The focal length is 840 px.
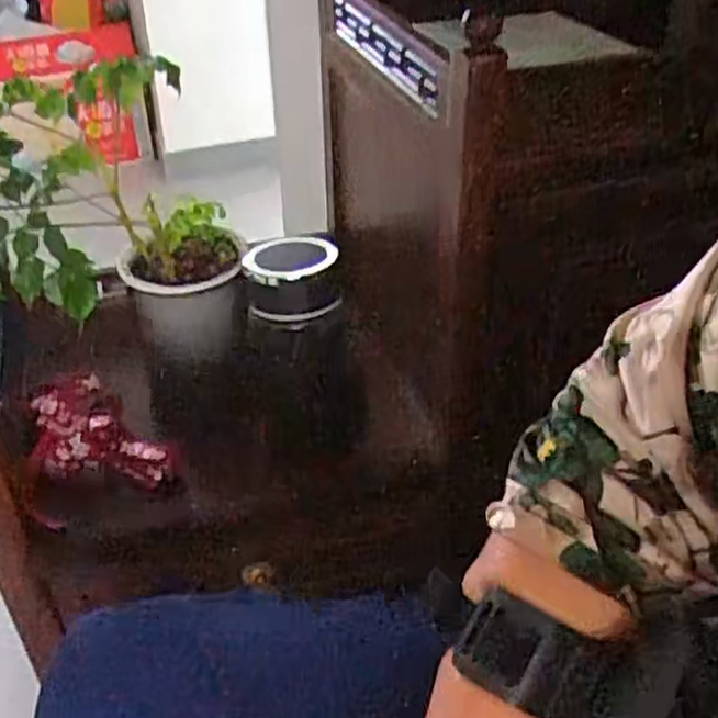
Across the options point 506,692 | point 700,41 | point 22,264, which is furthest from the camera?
point 700,41

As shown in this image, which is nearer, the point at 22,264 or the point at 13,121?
the point at 22,264

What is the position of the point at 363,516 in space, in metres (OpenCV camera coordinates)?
(0.004, 0.146, 0.770)

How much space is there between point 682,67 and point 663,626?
1.965ft

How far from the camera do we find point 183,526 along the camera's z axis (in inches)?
26.69

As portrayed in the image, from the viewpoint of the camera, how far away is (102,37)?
2.264 meters

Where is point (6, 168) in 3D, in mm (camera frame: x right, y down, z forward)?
(-251, -135, 586)

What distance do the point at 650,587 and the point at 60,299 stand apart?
1.335 feet

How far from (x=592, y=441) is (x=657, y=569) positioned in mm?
53

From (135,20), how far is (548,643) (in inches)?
85.51

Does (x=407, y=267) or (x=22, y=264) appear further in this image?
(x=407, y=267)

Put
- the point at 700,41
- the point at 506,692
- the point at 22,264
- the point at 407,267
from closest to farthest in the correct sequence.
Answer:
the point at 506,692 → the point at 22,264 → the point at 407,267 → the point at 700,41

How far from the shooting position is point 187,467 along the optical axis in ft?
2.255

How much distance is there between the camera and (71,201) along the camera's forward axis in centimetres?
68.9

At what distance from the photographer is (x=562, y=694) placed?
31.7 cm

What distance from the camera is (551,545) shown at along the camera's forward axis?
0.328 meters

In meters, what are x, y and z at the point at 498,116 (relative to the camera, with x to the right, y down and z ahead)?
(0.089, -0.154, 0.550)

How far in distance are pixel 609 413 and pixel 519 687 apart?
0.112 m

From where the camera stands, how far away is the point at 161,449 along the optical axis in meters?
0.676

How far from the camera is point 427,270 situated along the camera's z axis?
2.163 feet

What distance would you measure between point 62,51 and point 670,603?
2.378 m

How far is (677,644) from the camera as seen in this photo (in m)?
0.316

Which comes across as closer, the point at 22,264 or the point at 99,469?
the point at 22,264
